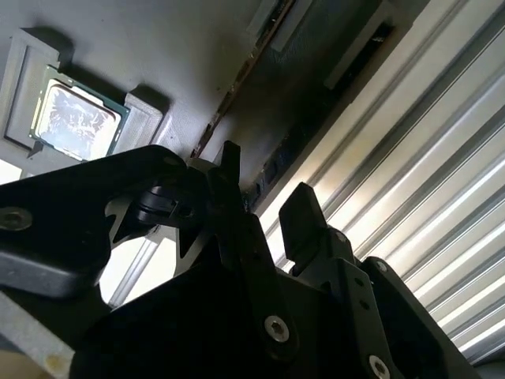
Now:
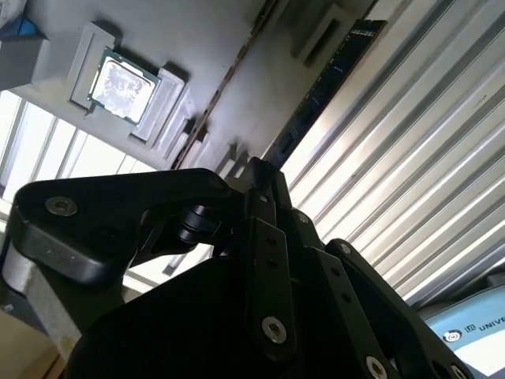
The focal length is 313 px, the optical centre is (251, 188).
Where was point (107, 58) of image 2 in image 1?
[51, 82]
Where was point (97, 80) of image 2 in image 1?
[40, 112]
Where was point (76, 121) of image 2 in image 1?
[20, 162]
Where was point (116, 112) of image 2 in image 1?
[70, 153]
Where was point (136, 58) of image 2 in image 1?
[94, 80]
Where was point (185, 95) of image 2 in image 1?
[165, 128]
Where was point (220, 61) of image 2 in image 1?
[213, 82]
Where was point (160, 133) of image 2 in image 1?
hidden
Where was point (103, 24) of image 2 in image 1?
[42, 33]
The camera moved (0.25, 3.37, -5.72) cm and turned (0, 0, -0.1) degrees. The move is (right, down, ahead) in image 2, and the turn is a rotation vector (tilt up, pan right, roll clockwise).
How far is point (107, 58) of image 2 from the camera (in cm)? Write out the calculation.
In image 1: (51, 82)
Lens distortion: small
Corrected for the turn = (51, 82) rotated by (0, 0, 0.1) degrees = (51, 82)
Disparity in x = 51 - 107 = -56 px
Pixels from centre = 51 - 251 = -200 px
Depth = (focal length * move right - pixels from centre * move ahead) / disparity = (313 * 0.25 - (-200) * (-5.72)) / (-56) = (78.25 - 1144) / (-56) = -1065.75 / (-56) = 19.0 cm
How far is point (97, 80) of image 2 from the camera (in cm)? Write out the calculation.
In image 1: (40, 112)
Lens distortion: small
Corrected for the turn = (40, 112) rotated by (0, 0, 0.1) degrees = (40, 112)
Disparity in x = 40 - 97 = -57 px
Pixels from centre = 40 - 251 = -211 px
Depth = (focal length * move right - pixels from centre * move ahead) / disparity = (313 * 0.25 - (-211) * (-5.72)) / (-57) = (78.25 - 1206.92) / (-57) = -1128.67 / (-57) = 19.8 cm
